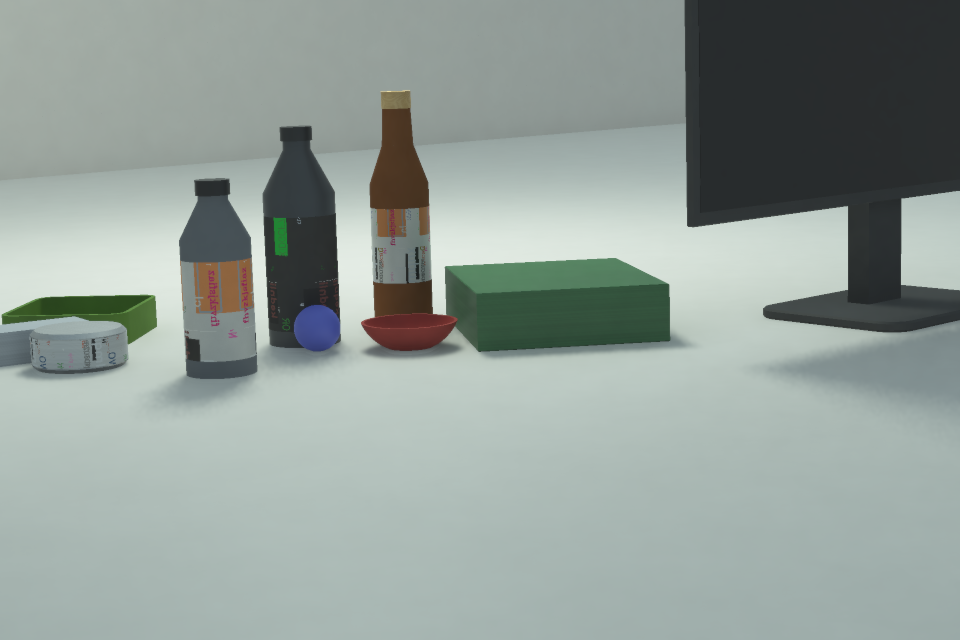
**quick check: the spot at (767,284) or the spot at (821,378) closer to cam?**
The closer one is the spot at (821,378).

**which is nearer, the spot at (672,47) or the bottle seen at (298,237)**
Looks like the bottle seen at (298,237).

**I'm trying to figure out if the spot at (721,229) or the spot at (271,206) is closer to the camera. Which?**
The closer one is the spot at (271,206).

